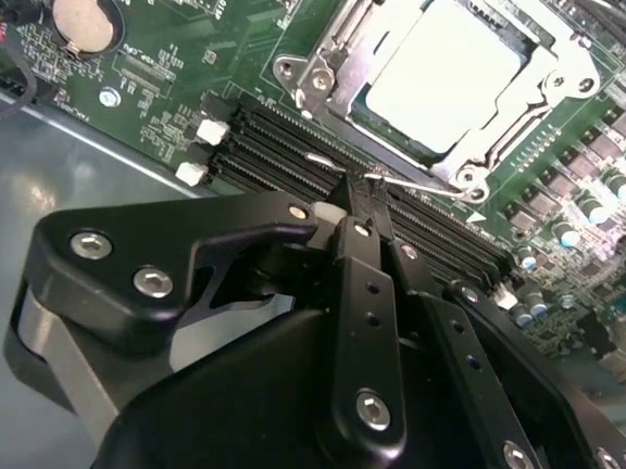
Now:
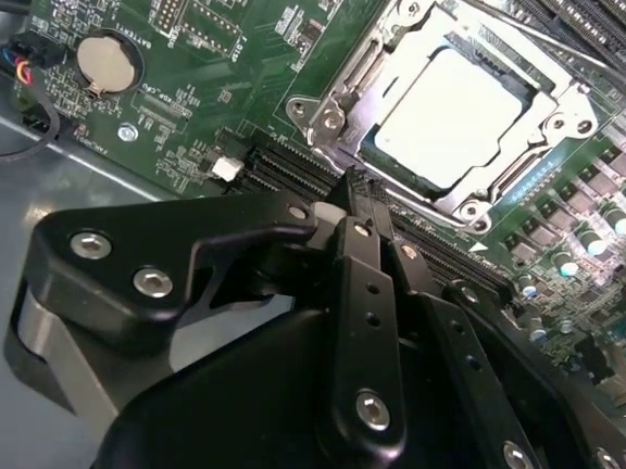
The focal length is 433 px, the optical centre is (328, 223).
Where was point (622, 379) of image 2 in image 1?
[625, 354]
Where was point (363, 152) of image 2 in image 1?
[354, 115]
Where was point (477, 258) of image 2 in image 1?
[475, 230]
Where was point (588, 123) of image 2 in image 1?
[590, 81]
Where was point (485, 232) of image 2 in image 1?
[482, 201]
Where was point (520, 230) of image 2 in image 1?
[519, 199]
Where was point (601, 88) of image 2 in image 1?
[604, 43]
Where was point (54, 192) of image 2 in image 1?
[35, 160]
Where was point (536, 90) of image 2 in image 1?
[535, 45]
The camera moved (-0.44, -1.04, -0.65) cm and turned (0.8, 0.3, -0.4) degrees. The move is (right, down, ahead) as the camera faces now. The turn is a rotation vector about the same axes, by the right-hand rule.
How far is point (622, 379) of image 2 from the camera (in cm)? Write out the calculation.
Match in image 1: (625, 354)
Lens distortion: small
Corrected for the turn = (625, 354) rotated by (-0.8, -0.3, 0.4) degrees = (622, 362)
Parallax in y = 362 − 379 = -17 px
Pixels from centre = 362 − 223 = 139 px
Depth = (focal length × move down − pixels from centre × move ahead) / parallax = (433 × (-1.04) − 139 × (-0.65)) / (-17) = (-450.32 − (-90.35)) / (-17) = -359.97 / (-17) = 21.2 cm
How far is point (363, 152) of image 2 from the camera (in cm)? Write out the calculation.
Match in image 1: (354, 115)
Lens distortion: small
Corrected for the turn = (354, 115) rotated by (-0.8, -0.3, 0.4) degrees = (352, 122)
Parallax in y = 122 − 152 = -30 px
Pixels from centre = 122 − 223 = -101 px
Depth = (focal length × move down − pixels from centre × move ahead) / parallax = (433 × (-1.04) − (-101) × (-0.65)) / (-30) = (-450.32 − 65.65) / (-30) = -515.97 / (-30) = 17.2 cm
